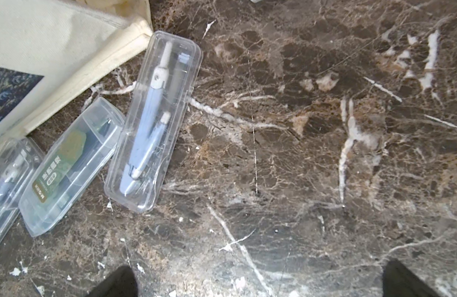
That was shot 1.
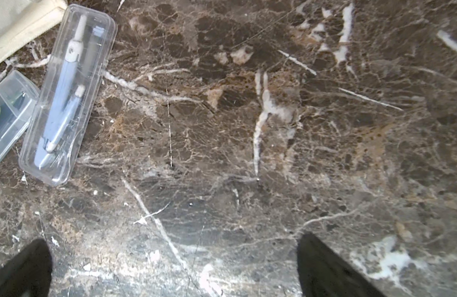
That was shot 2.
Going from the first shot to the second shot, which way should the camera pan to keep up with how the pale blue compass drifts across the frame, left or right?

left

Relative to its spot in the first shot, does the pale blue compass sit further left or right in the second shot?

left

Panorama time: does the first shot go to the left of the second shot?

yes

